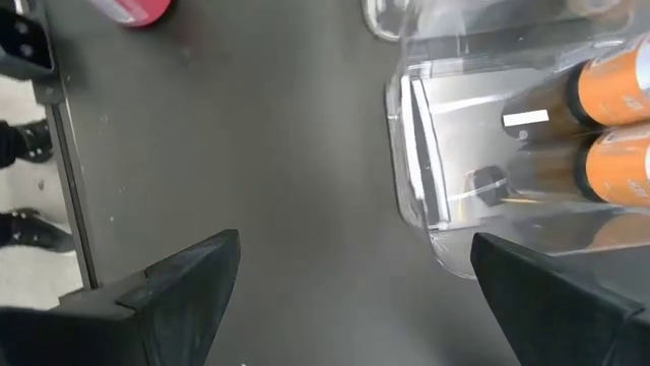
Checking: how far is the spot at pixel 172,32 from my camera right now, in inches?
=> 11.4
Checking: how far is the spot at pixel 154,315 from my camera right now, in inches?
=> 2.5
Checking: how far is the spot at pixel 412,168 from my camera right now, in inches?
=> 7.9
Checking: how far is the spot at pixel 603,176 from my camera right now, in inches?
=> 10.3
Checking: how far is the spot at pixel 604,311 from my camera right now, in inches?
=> 2.4
